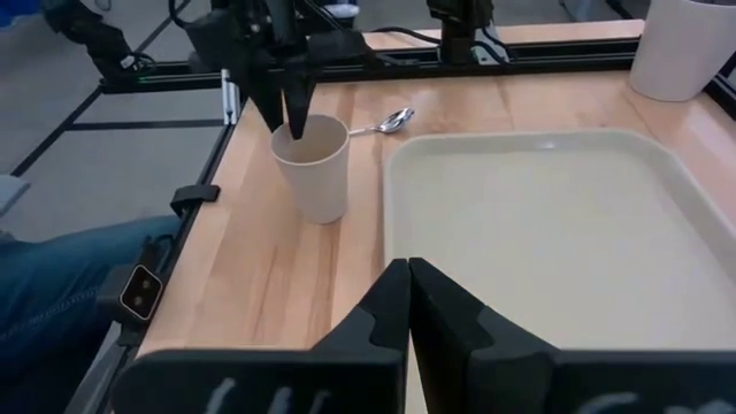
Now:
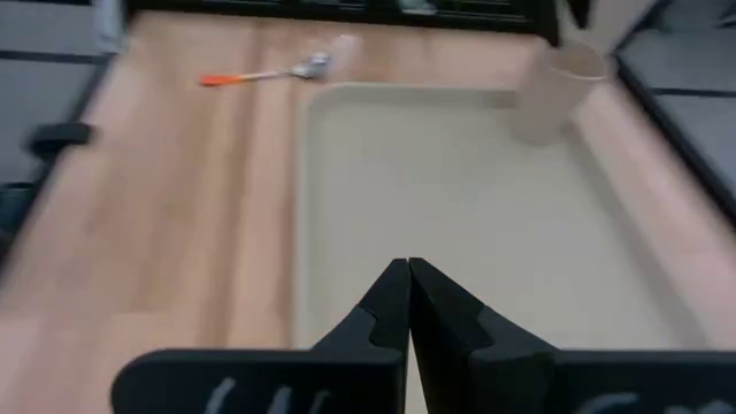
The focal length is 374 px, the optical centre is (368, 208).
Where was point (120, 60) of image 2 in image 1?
[236, 130]
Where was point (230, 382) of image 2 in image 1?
on the gripper
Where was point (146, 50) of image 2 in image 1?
[257, 119]
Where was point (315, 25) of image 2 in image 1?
[396, 84]
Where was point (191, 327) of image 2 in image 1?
hidden
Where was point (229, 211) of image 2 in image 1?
[326, 255]
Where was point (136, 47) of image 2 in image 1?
[248, 118]
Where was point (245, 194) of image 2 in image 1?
[340, 240]
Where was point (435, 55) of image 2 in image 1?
[511, 101]
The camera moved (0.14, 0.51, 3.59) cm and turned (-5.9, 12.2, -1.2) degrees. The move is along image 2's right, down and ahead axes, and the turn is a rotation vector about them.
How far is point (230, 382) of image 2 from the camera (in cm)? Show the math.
Match in image 1: it moves with the camera, so can't triangulate
Depth by eye ≈ 3.6 cm
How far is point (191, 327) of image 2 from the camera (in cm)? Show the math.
Match in image 1: hidden, so can't triangulate
Depth by eye ≈ 28.8 cm
